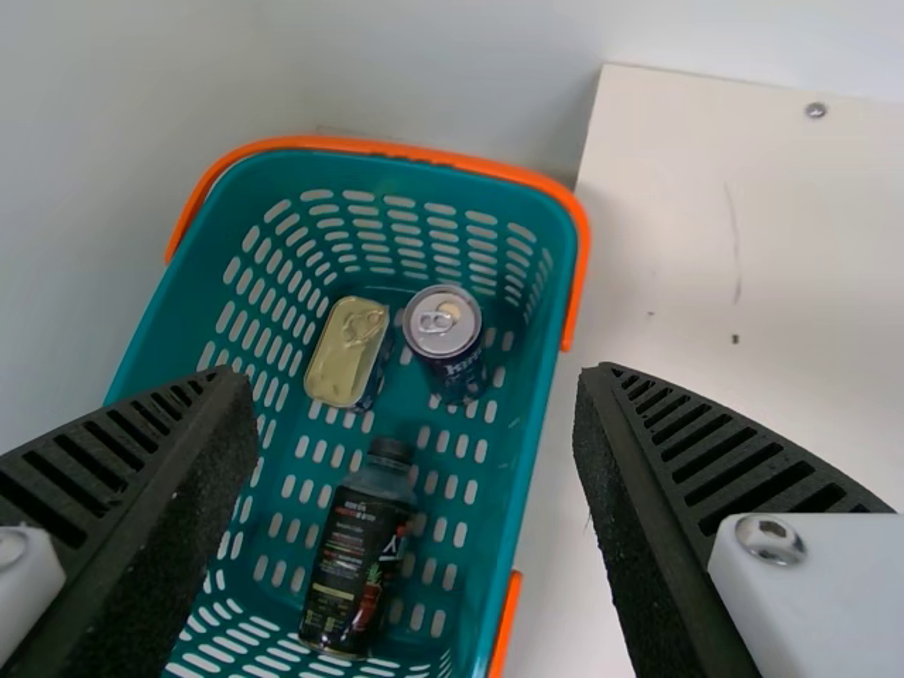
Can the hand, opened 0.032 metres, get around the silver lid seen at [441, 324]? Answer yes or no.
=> no
